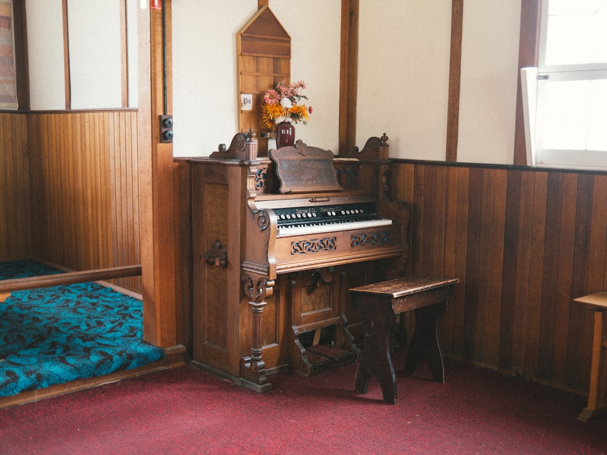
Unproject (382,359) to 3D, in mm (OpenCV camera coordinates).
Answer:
(465, 775, 3885)

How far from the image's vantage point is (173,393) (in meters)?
3.98

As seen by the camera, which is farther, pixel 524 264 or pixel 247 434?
pixel 524 264

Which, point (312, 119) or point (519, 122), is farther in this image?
point (312, 119)

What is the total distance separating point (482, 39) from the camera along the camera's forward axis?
14.4 ft

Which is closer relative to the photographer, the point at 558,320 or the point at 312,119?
the point at 558,320

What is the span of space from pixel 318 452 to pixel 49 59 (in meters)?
4.70

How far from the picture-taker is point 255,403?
387cm

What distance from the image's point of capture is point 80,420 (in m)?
3.58

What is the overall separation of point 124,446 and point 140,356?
986mm

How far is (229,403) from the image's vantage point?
151 inches

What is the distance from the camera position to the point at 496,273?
14.5 feet

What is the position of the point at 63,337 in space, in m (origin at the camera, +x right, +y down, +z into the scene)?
(-1.63, 0.74, 4.49)

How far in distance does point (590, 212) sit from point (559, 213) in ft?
0.64

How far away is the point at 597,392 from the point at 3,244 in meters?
5.62

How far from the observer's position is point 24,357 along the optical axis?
161 inches

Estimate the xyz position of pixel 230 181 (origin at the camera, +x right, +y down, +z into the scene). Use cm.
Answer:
(-45, -28, 408)

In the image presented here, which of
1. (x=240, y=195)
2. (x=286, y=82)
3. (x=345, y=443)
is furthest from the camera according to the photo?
(x=286, y=82)

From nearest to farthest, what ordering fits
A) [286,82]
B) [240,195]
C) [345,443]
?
1. [345,443]
2. [240,195]
3. [286,82]

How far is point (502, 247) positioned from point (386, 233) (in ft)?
2.54

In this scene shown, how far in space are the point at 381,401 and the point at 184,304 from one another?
1.48 m

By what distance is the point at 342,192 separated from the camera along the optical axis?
4.59 m

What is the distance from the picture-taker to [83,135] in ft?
19.0
